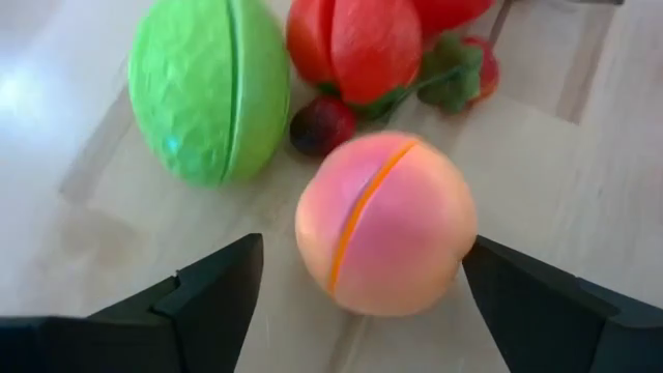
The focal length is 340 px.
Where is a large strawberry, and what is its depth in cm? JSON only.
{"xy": [353, 36], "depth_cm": 10.2}
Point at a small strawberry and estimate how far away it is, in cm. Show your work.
Pixel: (323, 124)
Opposite edges: (293, 145), (348, 108)
Size in pixels = √((348 − 293)² + (145 − 108)²) = 66 px
True size ≈ 2.3 cm
Distance = focal length × true size / size in pixels = 340 × 2.3 / 66 = 11.8 cm
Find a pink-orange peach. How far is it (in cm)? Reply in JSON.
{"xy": [385, 224], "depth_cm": 8.6}
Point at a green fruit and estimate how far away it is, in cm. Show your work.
Pixel: (210, 66)
Opposite edges: (130, 92), (288, 92)
Size in pixels = 288 − 130 = 158 px
True size ≈ 4.7 cm
Distance = focal length × true size / size in pixels = 340 × 4.7 / 158 = 10.1 cm
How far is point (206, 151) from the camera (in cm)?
9.6
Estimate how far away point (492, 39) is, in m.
0.146
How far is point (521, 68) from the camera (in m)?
0.143
